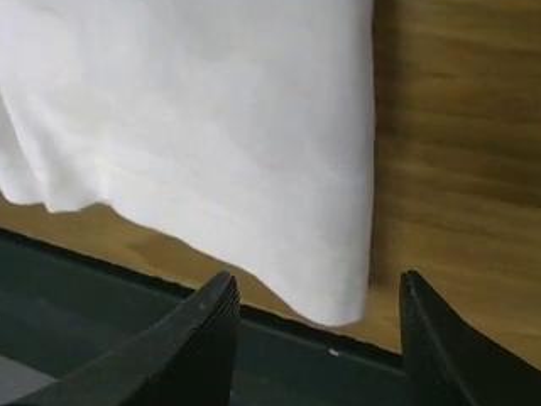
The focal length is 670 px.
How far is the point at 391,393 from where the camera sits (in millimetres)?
240

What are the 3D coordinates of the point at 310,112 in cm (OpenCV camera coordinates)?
(1.0, -2.1, 15.7)

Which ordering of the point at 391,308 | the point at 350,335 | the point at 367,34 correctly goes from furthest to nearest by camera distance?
the point at 350,335
the point at 391,308
the point at 367,34

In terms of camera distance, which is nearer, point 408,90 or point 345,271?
point 408,90

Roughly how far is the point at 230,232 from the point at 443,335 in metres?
0.11

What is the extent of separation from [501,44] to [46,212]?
0.20 m

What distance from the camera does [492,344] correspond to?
97 millimetres

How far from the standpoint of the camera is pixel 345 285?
0.18 metres

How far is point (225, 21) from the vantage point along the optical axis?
6.04 inches

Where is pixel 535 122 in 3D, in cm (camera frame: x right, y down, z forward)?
(5.7, -1.7, 13.7)

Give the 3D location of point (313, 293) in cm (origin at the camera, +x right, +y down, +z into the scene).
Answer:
(1.3, 2.6, 18.9)

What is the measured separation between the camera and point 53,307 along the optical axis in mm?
341

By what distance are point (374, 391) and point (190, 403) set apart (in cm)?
15.4

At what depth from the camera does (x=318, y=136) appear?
0.16 metres

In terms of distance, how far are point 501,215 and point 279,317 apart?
0.363 feet

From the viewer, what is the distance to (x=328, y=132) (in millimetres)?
158

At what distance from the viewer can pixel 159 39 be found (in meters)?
0.17

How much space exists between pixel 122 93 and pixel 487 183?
10.1 centimetres

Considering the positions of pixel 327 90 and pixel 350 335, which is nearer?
pixel 327 90

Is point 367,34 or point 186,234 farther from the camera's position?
point 186,234

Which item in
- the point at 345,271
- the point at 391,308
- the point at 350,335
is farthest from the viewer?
the point at 350,335

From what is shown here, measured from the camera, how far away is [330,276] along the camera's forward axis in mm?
182

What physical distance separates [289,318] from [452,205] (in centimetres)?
9.9
